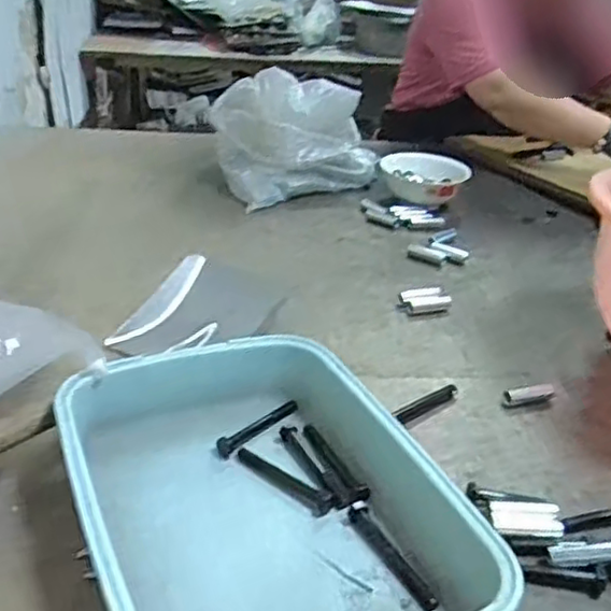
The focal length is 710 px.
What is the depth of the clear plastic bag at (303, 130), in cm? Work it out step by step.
Endpoints: (210, 125), (359, 92)
Physical size ≈ 24.2 cm
Apparent size = sqrt((359 - 210)^2 + (125 - 92)^2) = 153 px
Distance from the camera = focal length * physical size / apparent size = 710 * 24.2 / 153 = 112.3 cm
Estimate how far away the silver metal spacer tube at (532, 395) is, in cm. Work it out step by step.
Endpoints: (503, 399), (555, 391)
Physical size ≈ 5.0 cm
Apparent size = sqrt((555 - 503)^2 + (399 - 391)^2) = 53 px
Distance from the camera = focal length * physical size / apparent size = 710 * 5.0 / 53 = 67.0 cm
